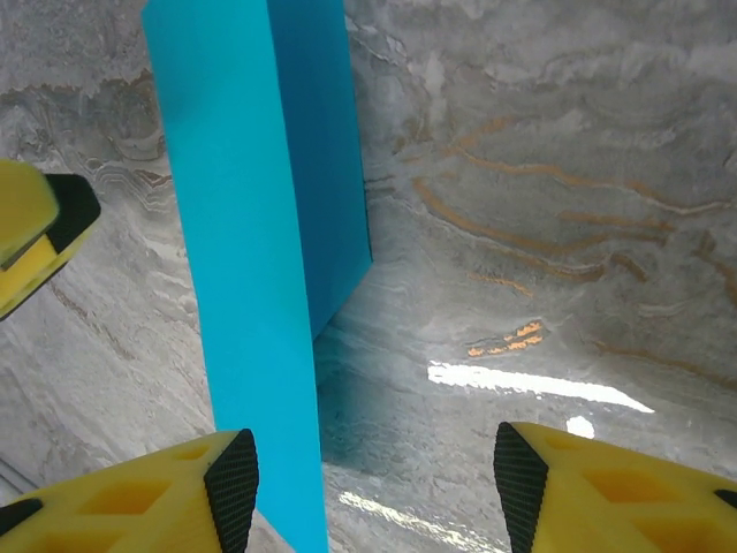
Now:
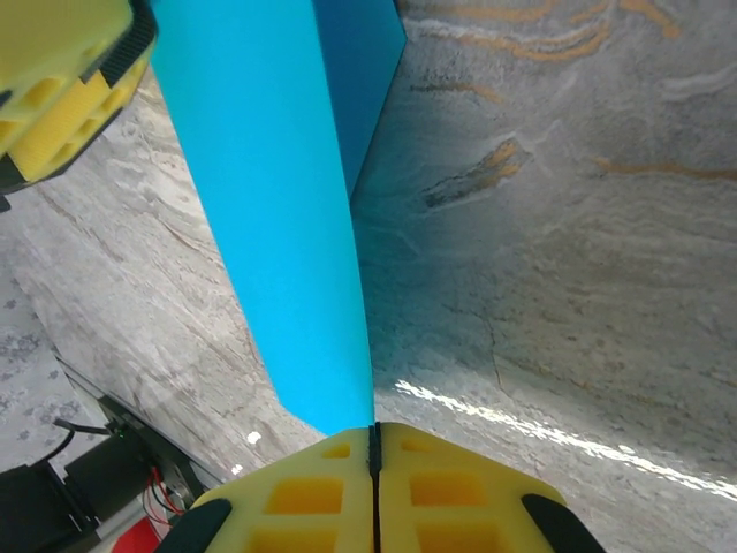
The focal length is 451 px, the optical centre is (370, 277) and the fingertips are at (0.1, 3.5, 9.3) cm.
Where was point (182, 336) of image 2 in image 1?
[185, 437]
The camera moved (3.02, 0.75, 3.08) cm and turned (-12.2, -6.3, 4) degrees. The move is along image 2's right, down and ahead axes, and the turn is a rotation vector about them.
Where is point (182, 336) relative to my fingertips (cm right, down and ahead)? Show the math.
Match in image 1: (185, 437)
Lens distortion: small
With the camera's turn undone = (185, 437) rotated by (12.2, 6.3, -4) degrees = (256, 341)
Shift in x = 256 - 182 = 74 px
Pixels from centre = 256 - 370 = -114 px
Depth = (focal length * move right - pixels from centre * move ahead) / shift = (451 * 3.02 - (-114) * 3.08) / 74 = (1362.02 - (-351.12)) / 74 = 1713.14 / 74 = 23.2 cm
Right of the camera = (x - centre x) * depth / focal length = (182 - 370) * 23.2 / 451 = -9.7 cm
Down from the camera = (y - centre y) * depth / focal length = (336 - 277) * 23.2 / 451 = 3.0 cm
From the fingertips = (right, down, depth) - fingertips = (-9.7, 3.0, 23.2) - (0.1, 3.5, 9.3) = (-9.8, -0.5, 13.9) cm
Is that point where the fingertips would close? no
